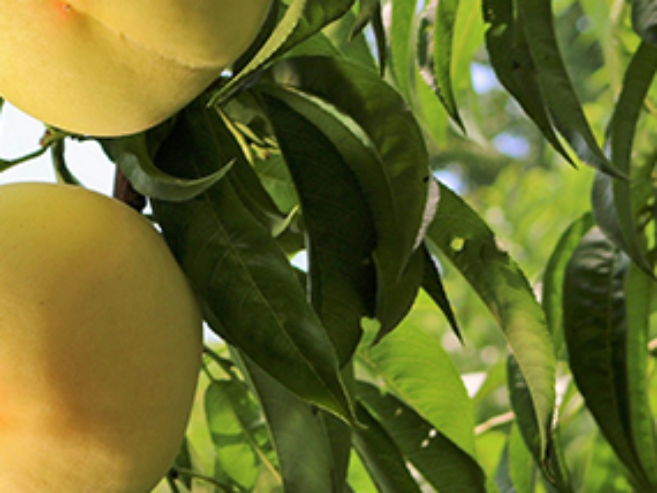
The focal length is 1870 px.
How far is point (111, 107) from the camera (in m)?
0.419
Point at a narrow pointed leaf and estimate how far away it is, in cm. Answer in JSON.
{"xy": [616, 367], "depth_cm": 60.2}
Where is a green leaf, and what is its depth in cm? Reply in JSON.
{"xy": [245, 275], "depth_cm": 42.8}
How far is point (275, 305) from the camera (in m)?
0.422
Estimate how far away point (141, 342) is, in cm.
41.8
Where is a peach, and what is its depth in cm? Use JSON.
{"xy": [40, 360], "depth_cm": 41.4}
